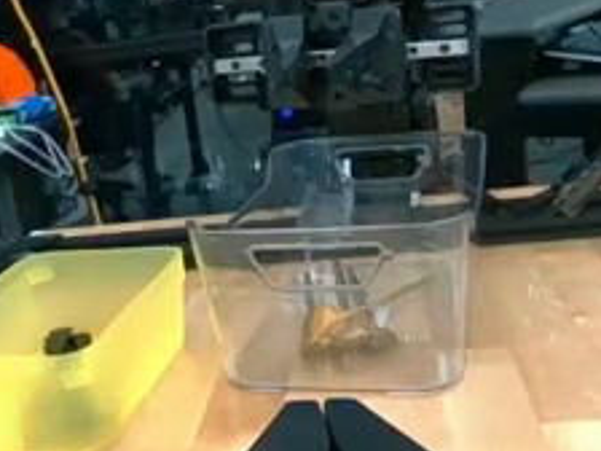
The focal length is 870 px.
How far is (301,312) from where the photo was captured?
505mm

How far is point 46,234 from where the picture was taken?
88.4 cm

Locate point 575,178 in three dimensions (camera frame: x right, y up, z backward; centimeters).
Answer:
(22.4, 3.7, -73.5)

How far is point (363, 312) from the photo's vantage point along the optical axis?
1.624ft

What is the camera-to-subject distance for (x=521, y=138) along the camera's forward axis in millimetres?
1096

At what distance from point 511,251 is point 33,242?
1.494ft

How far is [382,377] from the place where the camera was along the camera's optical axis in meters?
0.52

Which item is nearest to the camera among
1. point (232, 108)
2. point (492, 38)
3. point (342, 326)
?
point (342, 326)

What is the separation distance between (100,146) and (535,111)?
273.4cm

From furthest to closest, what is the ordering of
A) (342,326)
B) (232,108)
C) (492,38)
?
(492,38) > (232,108) > (342,326)

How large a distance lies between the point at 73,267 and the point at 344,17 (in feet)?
0.86

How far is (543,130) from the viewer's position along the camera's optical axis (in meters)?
1.08

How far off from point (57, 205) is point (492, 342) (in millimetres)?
2032

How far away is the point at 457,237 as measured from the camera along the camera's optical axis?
18.64 inches

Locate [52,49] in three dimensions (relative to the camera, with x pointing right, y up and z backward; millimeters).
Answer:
(-1005, 705, -3485)

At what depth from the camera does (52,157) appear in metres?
2.25

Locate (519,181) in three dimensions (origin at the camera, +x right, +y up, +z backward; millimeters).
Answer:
(260, 51, -1072)

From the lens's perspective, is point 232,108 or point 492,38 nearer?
point 232,108

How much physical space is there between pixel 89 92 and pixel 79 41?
22.0 cm

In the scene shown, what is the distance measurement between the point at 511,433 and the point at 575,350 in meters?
0.11

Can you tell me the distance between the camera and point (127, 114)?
3.54 m
